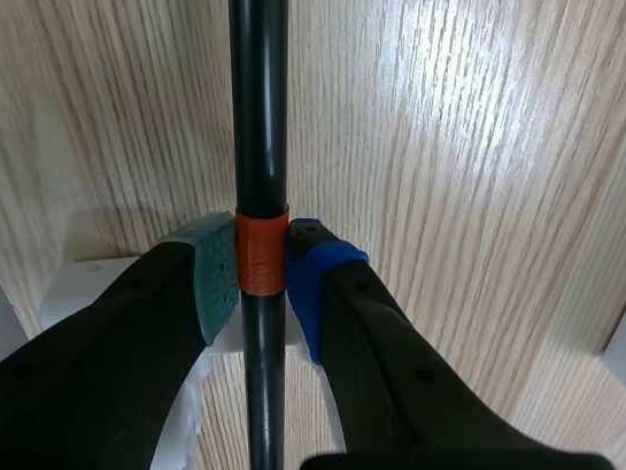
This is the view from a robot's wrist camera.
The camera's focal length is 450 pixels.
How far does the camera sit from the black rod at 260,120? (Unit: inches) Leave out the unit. 3.7
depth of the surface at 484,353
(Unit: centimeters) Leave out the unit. 20.1
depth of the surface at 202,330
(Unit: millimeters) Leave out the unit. 103
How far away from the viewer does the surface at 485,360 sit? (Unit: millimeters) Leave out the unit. 204
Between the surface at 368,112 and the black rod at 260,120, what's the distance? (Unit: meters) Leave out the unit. 0.041
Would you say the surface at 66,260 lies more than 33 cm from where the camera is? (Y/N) N
